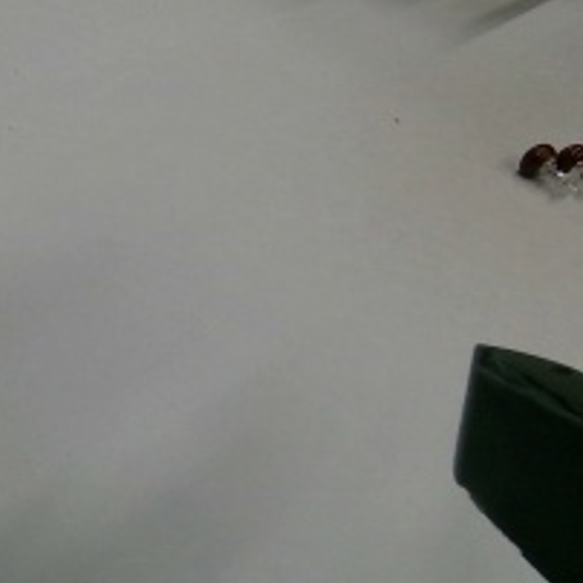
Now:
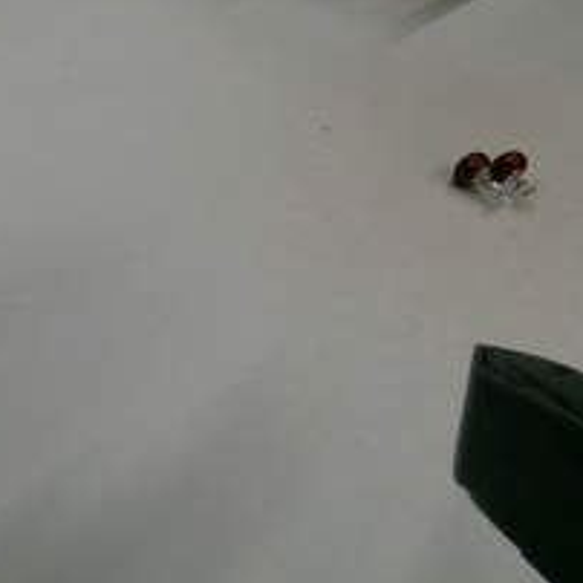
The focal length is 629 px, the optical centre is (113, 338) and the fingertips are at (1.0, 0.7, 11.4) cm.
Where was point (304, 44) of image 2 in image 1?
[375, 43]
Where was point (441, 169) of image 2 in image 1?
[508, 159]
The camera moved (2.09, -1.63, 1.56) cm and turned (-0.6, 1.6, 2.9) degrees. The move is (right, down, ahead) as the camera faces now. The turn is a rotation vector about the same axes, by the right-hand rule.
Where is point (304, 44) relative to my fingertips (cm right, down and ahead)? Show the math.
Match in image 1: (375, 43)
Lens distortion: small
Without the rotation = (375, 43) rotated by (0.6, -1.6, -2.9) degrees = (341, 26)
Parallax in x = 341 - 304 = 37 px
Pixels from centre = 341 - 113 = 228 px
Depth = (focal length × move right - pixels from centre × move ahead) / parallax = (629 × 2.09 - 228 × 1.56) / 37 = (1314.61 - 355.68) / 37 = 958.93 / 37 = 25.9 cm
Right of the camera ≈ 7.9 cm
Down from the camera ≈ -12.2 cm
From the fingertips = (right, down, depth) - fingertips = (7.9, -12.2, 25.9) - (1.0, 0.7, 11.4) = (6.9, -12.9, 14.5) cm
Is that point where the fingertips would close? no
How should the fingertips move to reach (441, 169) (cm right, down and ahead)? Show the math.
Match in image 1: (508, 159)
Lens distortion: small
Without the rotation = (508, 159) rotated by (0.6, -1.6, -2.9) degrees = (476, 136)
Parallax in x = 476 - 441 = 35 px
Pixels from centre = 476 - 113 = 363 px
Depth = (focal length × move right - pixels from centre × move ahead) / parallax = (629 × 2.09 - 363 × 1.56) / 35 = (1314.61 - 566.28) / 35 = 748.33 / 35 = 21.4 cm
Right of the camera = (x - centre x) × depth / focal length = (441 - 113) × 21.4 / 629 = 11.2 cm
Down from the camera = (y - centre y) × depth / focal length = (169 - 338) × 21.4 / 629 = -5.7 cm
From the fingertips = (right, down, depth) - fingertips = (11.2, -5.7, 21.4) - (1.0, 0.7, 11.4) = (10.2, -6.4, 10.0) cm
Is that point where the fingertips would close? no
